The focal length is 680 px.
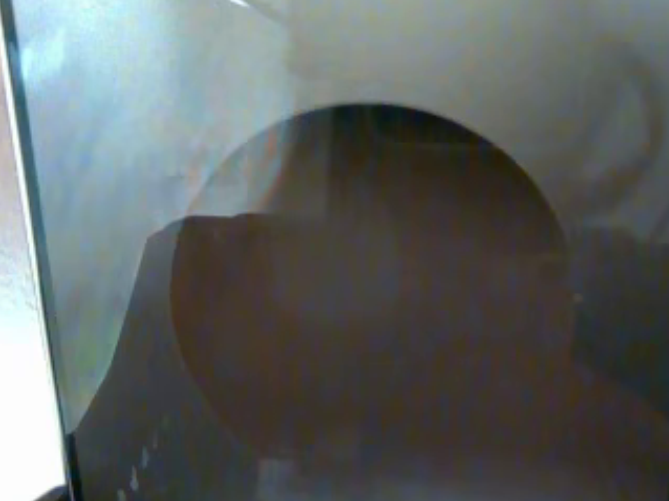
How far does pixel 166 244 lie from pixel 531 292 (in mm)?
42

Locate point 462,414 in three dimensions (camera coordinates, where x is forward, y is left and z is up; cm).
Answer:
(8.1, -1.6, -2.0)

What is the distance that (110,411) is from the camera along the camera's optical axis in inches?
3.36

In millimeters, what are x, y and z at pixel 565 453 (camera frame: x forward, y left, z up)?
(81, -28, -25)

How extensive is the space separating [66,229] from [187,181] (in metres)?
0.015

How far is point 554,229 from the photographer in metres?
0.074

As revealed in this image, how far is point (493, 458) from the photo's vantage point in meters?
0.082

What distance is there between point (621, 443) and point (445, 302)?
0.094 feet

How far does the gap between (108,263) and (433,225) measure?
3.7 cm

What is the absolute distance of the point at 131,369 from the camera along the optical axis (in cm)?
8.4

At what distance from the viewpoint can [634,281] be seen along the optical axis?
0.075 meters

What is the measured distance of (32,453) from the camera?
8.29 inches

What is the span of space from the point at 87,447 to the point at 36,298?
137 mm

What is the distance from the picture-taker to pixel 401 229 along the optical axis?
0.249 feet

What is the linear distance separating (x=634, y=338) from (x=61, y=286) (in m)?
0.067

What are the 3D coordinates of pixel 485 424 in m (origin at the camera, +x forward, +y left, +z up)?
(0.081, -0.018, -0.021)

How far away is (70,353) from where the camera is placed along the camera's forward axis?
8.4 centimetres

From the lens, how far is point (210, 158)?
0.250 feet
